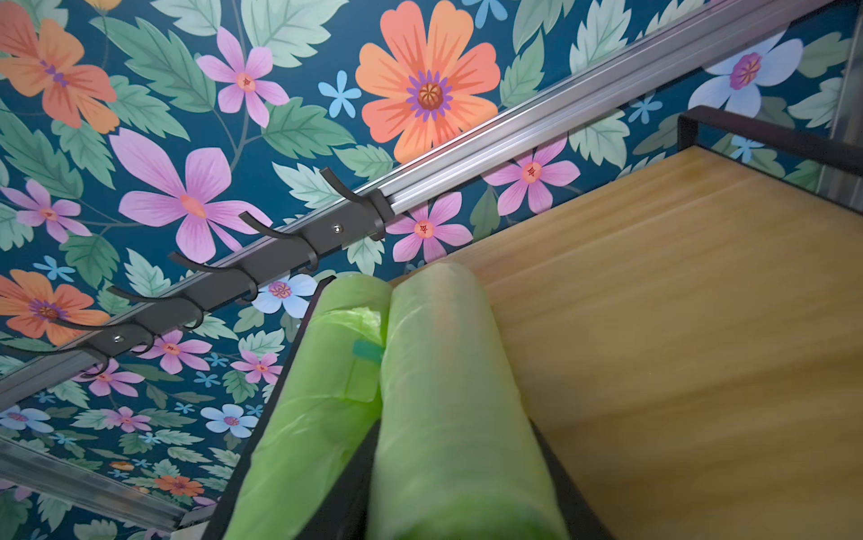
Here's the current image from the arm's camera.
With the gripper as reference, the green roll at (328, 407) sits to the left.
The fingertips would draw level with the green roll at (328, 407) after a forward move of 0.7 inches.
